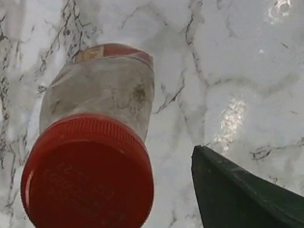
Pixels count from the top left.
<question>Tell me how far into the scene the red cap located at [87, 182] sits, measured from the camera. Use centimeters. A rough figure will do.</question>
<answer>11 centimeters</answer>
<question>What's the additional depth of point [289, 17] compared with the short bottle located at [103, 88], in centimeters? A rough figure will do.</question>
<answer>9 centimeters</answer>
<question>What's the spatial distance between the short bottle located at [103, 88] and the red cap located at [87, 182], in centimeters? A rough figure will do.</question>
<answer>5 centimeters</answer>
<question>Next: point [91, 81] or point [30, 209], which is closer to the camera?</question>
<answer>point [30, 209]</answer>
